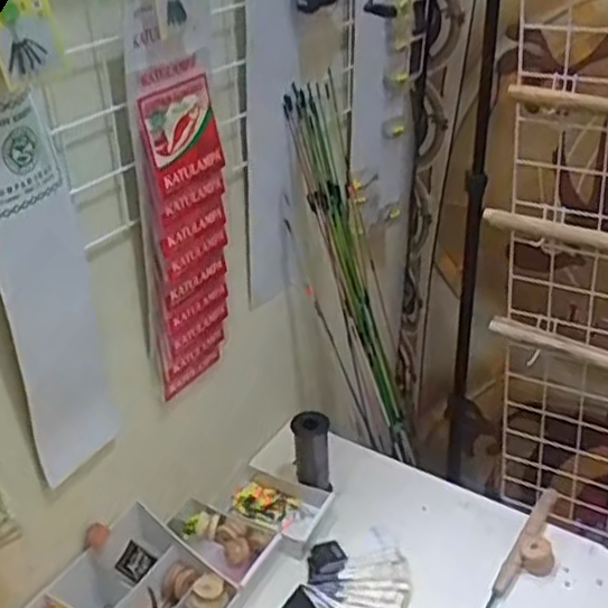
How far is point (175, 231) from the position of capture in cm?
77.6

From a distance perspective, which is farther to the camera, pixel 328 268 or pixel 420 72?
pixel 420 72

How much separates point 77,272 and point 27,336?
71mm

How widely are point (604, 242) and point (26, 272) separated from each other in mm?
697

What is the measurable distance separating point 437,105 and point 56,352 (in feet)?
2.34

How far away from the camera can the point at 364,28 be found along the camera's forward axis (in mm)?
962

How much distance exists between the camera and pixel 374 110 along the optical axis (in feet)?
3.43

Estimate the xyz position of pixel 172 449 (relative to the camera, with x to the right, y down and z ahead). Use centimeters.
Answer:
(-17.7, 19.6, 106.5)

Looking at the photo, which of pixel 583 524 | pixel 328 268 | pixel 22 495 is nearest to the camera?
pixel 22 495

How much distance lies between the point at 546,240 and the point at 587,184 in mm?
89

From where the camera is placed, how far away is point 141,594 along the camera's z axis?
2.802ft

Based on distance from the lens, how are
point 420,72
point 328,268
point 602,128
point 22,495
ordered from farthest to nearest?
point 420,72 → point 328,268 → point 602,128 → point 22,495

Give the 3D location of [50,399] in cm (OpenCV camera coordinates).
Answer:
(-23.3, 8.8, 72.9)

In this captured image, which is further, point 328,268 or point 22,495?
point 328,268

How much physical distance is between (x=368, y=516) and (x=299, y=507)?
0.291ft

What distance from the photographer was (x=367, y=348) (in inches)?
41.86

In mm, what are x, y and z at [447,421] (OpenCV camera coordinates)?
(249, 204, 1349)

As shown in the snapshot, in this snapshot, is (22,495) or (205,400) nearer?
(22,495)

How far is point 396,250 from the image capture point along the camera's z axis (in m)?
1.25

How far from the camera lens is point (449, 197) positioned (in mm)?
1207

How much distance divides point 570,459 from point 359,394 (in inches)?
15.12

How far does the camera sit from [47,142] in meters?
0.64

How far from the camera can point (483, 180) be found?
3.408 feet
